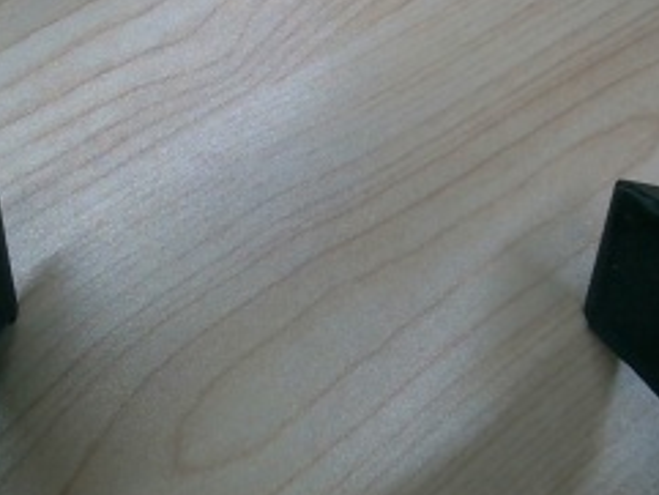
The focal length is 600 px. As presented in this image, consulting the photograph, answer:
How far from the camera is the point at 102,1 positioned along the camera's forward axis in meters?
0.114

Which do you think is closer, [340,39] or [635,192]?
[635,192]

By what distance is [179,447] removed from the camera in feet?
0.294

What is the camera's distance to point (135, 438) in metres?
0.089

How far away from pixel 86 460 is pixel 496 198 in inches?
3.19

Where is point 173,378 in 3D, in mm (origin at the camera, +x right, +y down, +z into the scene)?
(-25, 21, 93)

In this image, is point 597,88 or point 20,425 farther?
point 597,88

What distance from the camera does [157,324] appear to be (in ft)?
0.312

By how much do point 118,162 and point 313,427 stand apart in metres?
0.057

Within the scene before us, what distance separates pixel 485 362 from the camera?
10.0 cm

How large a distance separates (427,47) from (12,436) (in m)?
0.102

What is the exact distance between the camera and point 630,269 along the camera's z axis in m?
0.084

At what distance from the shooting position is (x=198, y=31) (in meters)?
0.114

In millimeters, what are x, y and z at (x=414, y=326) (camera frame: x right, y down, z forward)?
(13, 13, 100)

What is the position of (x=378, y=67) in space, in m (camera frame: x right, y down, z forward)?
(0.009, -0.035, 0.116)

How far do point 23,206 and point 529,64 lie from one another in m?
0.100

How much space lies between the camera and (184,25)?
0.114 meters

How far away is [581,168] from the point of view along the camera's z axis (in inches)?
4.48

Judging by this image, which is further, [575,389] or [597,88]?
[597,88]

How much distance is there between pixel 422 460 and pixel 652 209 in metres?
0.048

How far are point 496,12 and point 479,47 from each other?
1.0cm
